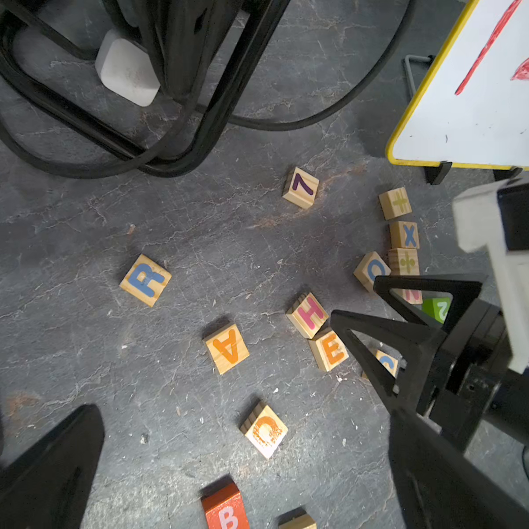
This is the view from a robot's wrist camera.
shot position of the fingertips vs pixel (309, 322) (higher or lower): lower
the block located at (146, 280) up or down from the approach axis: down
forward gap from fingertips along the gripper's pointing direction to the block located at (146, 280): 5.5 inches
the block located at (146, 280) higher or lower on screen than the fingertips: higher
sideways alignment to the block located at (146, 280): left 3.0 inches
